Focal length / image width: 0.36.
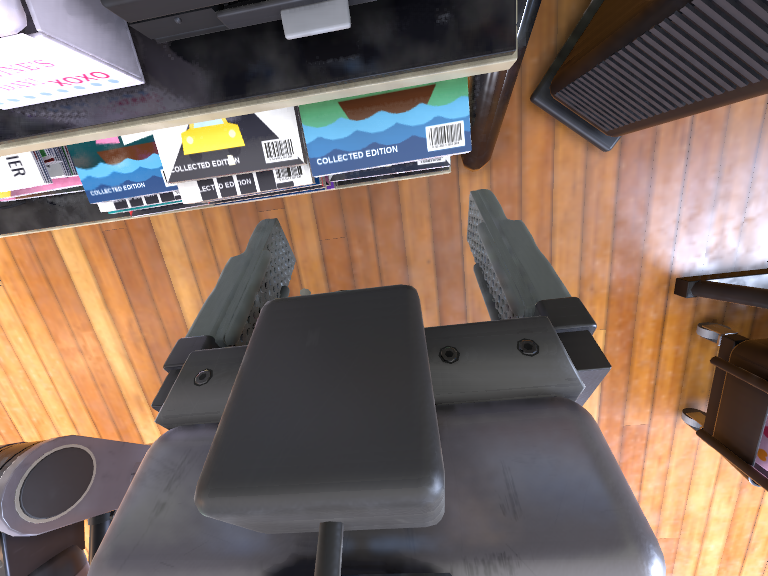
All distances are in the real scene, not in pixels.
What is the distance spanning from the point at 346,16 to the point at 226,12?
8.5 cm

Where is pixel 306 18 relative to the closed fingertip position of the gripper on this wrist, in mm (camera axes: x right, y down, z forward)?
(-52, -164, 60)

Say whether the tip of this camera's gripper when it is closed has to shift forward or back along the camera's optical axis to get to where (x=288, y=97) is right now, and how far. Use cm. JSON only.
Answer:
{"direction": "forward", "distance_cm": 10.6}

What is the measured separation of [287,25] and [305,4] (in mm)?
19

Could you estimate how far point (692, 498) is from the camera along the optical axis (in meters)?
0.78

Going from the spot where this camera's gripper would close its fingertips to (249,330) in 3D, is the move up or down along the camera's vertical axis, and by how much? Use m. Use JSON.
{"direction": "down", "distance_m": 0.047}

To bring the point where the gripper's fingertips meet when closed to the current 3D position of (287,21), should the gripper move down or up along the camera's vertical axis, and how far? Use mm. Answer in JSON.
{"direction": "up", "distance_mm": 163}

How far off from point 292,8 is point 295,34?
15 mm

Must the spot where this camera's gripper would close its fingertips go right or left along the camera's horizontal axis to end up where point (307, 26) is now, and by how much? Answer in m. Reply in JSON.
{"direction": "left", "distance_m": 0.051}

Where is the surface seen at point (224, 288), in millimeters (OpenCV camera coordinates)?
(-61, 0, 114)

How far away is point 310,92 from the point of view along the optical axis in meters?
0.26

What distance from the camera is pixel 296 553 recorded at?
0.05m

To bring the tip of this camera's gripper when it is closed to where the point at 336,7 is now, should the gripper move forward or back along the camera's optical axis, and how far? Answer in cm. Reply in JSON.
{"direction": "forward", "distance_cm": 5.7}

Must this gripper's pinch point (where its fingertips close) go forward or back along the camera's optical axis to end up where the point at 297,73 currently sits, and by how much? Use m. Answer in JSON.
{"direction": "forward", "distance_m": 0.093}

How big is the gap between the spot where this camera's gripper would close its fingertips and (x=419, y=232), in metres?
0.48

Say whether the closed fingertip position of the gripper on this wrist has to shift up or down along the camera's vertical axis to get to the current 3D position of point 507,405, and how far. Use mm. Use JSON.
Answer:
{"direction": "down", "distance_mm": 55}

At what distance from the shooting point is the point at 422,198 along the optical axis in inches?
23.61

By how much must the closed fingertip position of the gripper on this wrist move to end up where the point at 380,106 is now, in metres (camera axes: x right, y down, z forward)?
(0.001, -0.149, 0.140)

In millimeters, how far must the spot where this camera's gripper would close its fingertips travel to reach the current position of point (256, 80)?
202

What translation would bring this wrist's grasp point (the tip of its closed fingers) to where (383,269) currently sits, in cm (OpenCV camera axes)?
(0.3, -0.9, 49.1)
